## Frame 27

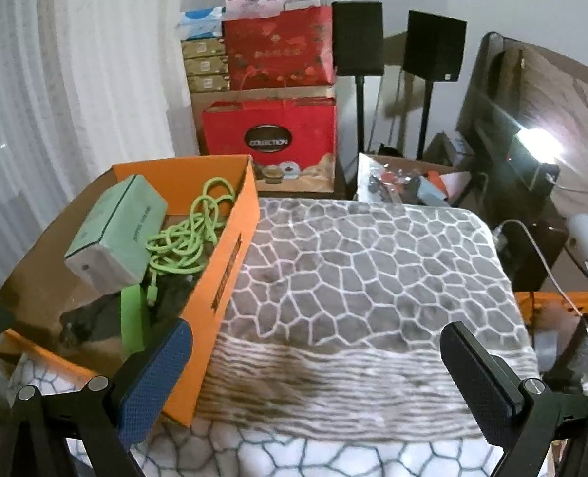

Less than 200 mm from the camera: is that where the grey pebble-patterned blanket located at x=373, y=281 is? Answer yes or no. no
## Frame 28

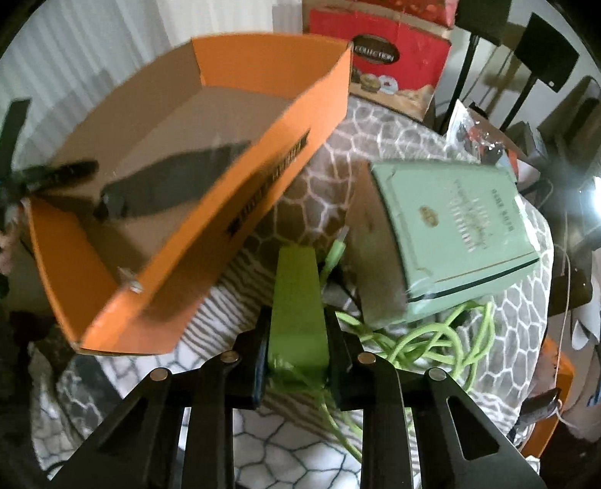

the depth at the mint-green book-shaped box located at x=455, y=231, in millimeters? The depth is 101 mm.
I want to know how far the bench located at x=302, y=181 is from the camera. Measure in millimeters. Roughly 206 mm.
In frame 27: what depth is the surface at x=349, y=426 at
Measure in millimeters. It's 202 mm away.
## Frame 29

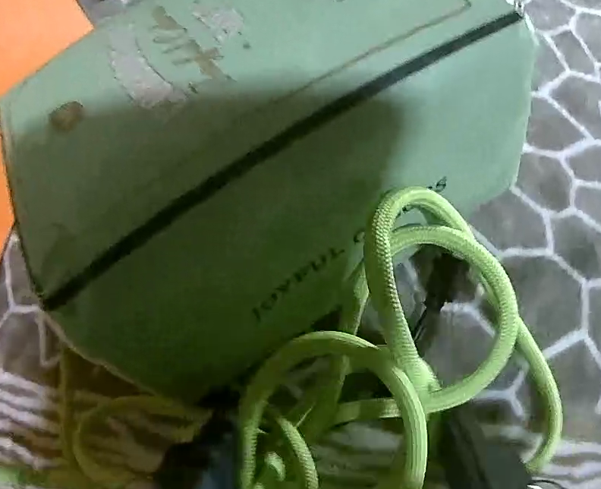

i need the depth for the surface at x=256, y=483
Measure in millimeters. About 109 mm.
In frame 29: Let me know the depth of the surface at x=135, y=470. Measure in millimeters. Estimated at 131 mm.
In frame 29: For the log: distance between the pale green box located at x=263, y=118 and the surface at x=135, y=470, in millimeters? Approximately 116 mm.
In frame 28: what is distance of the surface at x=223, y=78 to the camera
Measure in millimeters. 259 mm, roughly.
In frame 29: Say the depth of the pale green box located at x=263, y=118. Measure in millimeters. Depth: 83 mm.
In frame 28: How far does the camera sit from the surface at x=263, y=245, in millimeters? The depth is 184 mm.
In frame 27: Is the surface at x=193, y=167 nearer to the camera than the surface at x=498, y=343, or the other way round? The surface at x=498, y=343 is closest.
